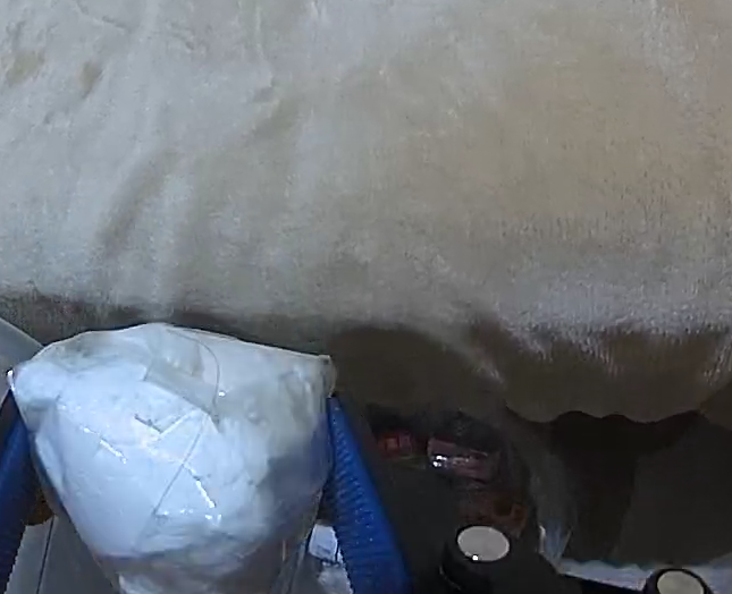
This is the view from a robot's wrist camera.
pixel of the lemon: not found
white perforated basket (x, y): not in this picture
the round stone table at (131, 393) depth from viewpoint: round stone table not found
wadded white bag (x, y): (183, 466)
